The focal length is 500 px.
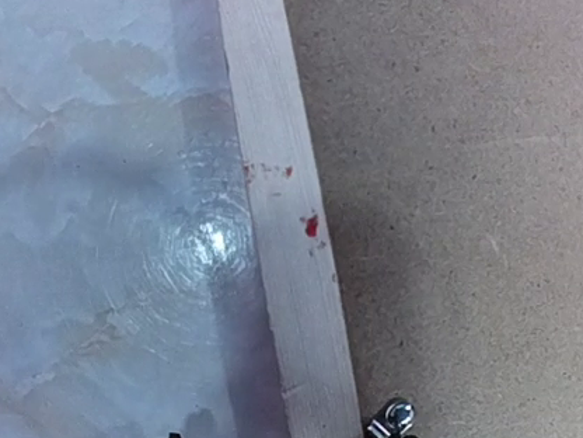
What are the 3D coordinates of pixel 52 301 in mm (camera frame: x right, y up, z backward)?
(-62, -21, -117)

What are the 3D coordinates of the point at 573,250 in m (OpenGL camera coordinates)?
(0.073, -0.008, -0.114)

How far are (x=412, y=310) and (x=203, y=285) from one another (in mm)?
51

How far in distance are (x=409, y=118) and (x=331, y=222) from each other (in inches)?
1.28

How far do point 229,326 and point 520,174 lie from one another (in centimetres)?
8.2

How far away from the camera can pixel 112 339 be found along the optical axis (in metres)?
0.12

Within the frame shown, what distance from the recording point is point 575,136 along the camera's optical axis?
11.8 centimetres

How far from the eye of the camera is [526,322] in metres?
0.11

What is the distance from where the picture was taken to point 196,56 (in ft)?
0.41

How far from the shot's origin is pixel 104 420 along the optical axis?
0.11 m

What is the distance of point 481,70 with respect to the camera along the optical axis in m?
0.12

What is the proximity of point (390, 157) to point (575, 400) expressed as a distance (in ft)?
0.27

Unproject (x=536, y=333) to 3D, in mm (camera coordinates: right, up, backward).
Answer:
(62, -29, -112)

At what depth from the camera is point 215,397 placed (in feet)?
0.38

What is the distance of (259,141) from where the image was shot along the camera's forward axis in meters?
0.11

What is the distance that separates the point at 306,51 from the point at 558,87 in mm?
70

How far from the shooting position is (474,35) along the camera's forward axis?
12.2 cm

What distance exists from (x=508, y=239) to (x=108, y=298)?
0.10 m
